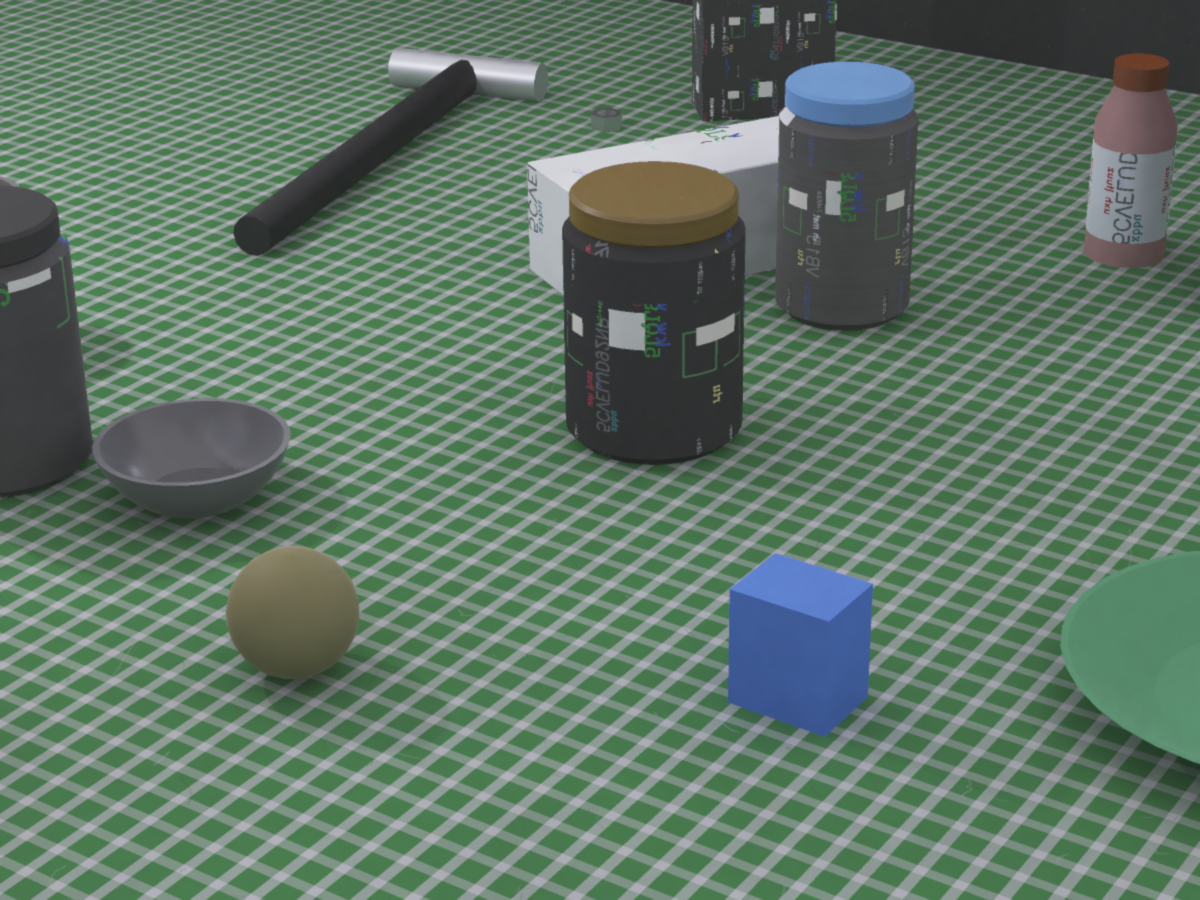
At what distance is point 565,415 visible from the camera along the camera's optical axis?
4.045 feet

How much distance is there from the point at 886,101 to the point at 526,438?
263mm

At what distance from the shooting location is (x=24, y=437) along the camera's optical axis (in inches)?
45.01

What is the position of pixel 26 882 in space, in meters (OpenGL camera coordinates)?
(-0.211, -0.159, -0.888)

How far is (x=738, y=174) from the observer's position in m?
1.36

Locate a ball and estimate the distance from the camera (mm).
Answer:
(292, 612), 978 mm

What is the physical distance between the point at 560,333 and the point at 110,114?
1.617 ft

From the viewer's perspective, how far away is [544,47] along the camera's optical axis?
179.0 cm

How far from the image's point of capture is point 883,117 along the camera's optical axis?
126.9 centimetres

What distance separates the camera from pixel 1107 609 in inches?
40.01

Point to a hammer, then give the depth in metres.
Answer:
[388, 134], 1.559 metres

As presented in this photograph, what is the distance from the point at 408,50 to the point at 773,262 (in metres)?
0.42

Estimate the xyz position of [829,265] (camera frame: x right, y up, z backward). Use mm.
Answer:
(124, 99, -1302)

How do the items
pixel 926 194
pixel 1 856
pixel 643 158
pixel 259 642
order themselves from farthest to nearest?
pixel 926 194 → pixel 643 158 → pixel 259 642 → pixel 1 856

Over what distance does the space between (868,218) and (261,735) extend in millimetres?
484

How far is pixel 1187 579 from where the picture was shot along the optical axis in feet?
3.41

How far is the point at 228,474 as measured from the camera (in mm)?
1170

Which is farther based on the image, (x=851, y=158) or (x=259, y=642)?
(x=851, y=158)

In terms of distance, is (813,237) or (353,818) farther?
(813,237)
